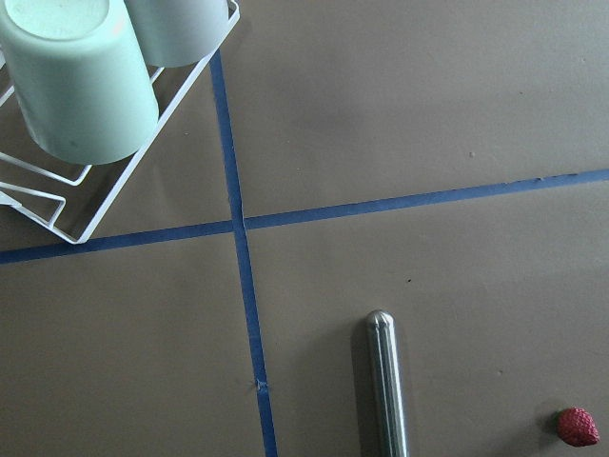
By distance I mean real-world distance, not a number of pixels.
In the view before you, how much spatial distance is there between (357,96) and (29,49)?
24.3 centimetres

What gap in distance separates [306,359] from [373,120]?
206mm

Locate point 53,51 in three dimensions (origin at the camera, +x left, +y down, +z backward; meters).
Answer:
(0.113, -0.080, -0.198)

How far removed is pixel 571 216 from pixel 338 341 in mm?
233

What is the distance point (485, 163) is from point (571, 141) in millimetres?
83

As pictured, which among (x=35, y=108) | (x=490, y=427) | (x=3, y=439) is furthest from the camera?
(x=490, y=427)

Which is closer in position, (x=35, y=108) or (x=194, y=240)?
(x=35, y=108)

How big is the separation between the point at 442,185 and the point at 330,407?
0.685 feet

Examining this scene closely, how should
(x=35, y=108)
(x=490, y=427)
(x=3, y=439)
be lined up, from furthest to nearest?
(x=490, y=427) → (x=3, y=439) → (x=35, y=108)

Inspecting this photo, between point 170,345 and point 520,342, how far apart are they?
0.297 meters

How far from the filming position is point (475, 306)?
0.381 m

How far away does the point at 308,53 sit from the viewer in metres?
0.365

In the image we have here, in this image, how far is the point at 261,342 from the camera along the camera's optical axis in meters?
0.361

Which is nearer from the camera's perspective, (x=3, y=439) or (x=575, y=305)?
(x=3, y=439)

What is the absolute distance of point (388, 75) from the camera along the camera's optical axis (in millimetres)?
372

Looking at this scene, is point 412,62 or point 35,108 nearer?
point 35,108

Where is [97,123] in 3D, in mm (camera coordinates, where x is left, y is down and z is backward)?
(110, -57, -235)

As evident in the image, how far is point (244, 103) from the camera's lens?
0.359 metres

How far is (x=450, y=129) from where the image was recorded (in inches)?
14.88

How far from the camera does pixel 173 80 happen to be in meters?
0.351

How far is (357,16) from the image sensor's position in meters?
0.369

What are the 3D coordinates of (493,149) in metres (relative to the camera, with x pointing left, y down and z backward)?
(-0.163, -0.071, -0.382)

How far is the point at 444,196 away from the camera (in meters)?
0.378
